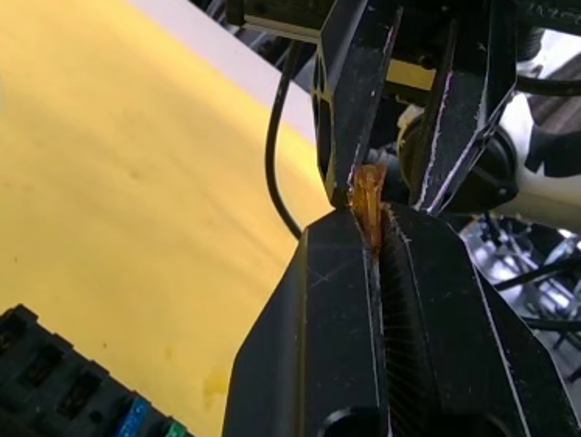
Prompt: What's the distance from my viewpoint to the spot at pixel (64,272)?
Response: Its depth is about 26.4 cm.

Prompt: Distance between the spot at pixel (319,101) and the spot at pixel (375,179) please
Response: Estimated: 3.5 cm.

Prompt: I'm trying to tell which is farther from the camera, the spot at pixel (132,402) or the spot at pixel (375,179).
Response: I'd go with the spot at pixel (132,402).

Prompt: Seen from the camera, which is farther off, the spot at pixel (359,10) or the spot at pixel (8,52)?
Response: It's the spot at pixel (8,52).

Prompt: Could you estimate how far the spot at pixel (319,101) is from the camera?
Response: The spot at pixel (319,101) sits about 12.9 cm away.

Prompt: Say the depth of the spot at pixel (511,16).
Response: 14.3 cm, roughly.

